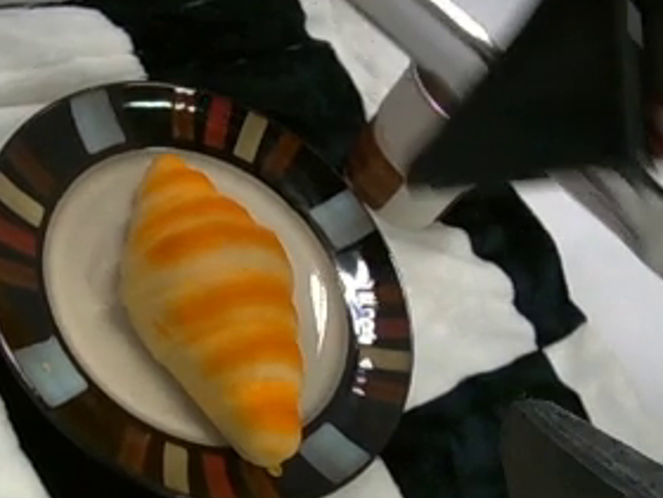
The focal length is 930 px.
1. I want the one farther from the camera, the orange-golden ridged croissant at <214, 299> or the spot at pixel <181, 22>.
In terms of distance to the camera, between the orange-golden ridged croissant at <214, 299> and the spot at pixel <181, 22> the larger belongs to the spot at pixel <181, 22>.
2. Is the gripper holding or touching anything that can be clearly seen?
No, nothing clearly visible
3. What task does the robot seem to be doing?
Picking up or placing food on a plate
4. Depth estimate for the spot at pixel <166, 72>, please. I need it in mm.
Looking through the camera, the spot at pixel <166, 72> is about 494 mm away.
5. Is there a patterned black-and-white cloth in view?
Yes
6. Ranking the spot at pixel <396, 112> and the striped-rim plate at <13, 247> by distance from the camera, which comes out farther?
Of the pair the spot at pixel <396, 112> and the striped-rim plate at <13, 247>, the one farther out is the spot at pixel <396, 112>.
